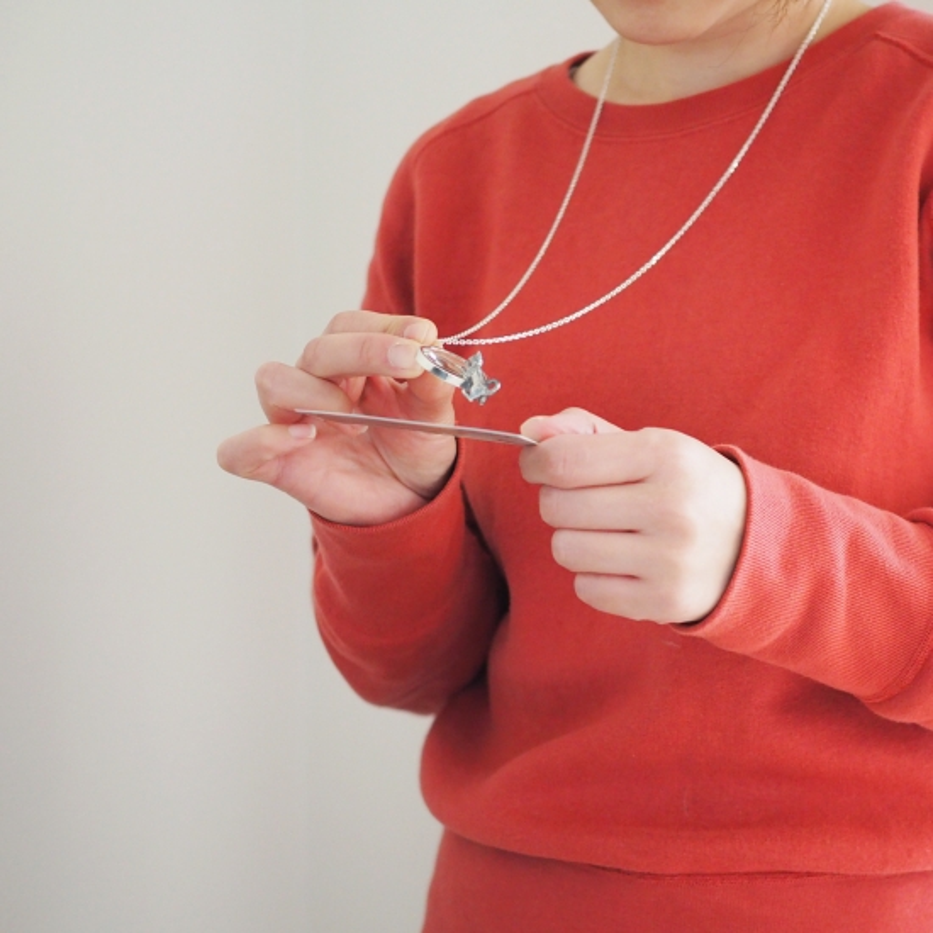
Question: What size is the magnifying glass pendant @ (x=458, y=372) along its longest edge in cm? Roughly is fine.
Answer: 5 cm

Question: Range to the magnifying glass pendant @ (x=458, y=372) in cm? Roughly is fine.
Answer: 96 cm

